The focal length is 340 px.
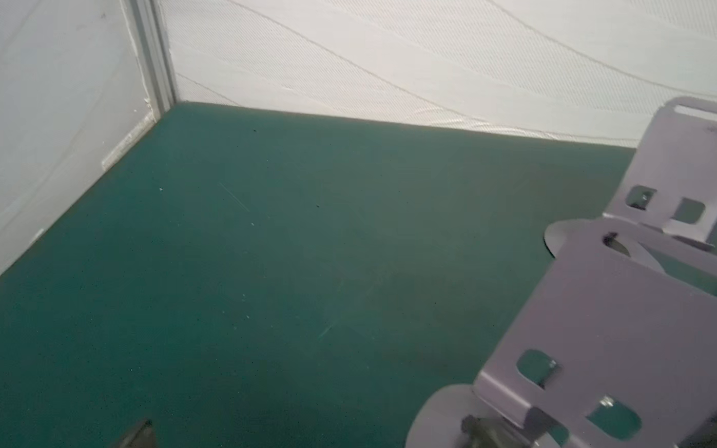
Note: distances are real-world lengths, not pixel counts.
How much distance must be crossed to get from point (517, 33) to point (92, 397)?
49.5 centimetres

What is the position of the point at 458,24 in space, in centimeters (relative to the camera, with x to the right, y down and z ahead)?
(10.6, -20.5, 41.5)

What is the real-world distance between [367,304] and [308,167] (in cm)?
17.7

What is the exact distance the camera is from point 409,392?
0.208m

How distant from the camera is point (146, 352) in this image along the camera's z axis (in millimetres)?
199

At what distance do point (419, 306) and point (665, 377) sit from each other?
142mm

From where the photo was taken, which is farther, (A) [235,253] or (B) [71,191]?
(B) [71,191]

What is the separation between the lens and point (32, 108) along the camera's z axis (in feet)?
0.898

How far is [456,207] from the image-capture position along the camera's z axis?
351 mm

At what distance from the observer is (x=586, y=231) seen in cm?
13.5

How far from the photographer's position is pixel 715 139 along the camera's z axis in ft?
0.833

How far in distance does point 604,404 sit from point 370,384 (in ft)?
0.363

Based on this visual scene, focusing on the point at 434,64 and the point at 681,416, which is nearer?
the point at 681,416

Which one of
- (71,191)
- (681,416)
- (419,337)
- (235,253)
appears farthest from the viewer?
(71,191)

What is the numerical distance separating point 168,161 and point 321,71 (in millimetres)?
220

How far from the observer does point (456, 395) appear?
20.9cm

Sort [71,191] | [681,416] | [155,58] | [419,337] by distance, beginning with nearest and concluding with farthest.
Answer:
1. [681,416]
2. [419,337]
3. [71,191]
4. [155,58]

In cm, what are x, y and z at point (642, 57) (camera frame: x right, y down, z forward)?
(29.6, -16.3, 42.5)

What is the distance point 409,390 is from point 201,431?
122mm

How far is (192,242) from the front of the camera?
273 millimetres

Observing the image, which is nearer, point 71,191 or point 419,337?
point 419,337

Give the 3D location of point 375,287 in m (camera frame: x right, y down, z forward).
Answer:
(0.011, 0.045, 0.264)

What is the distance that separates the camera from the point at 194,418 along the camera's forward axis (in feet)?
0.580
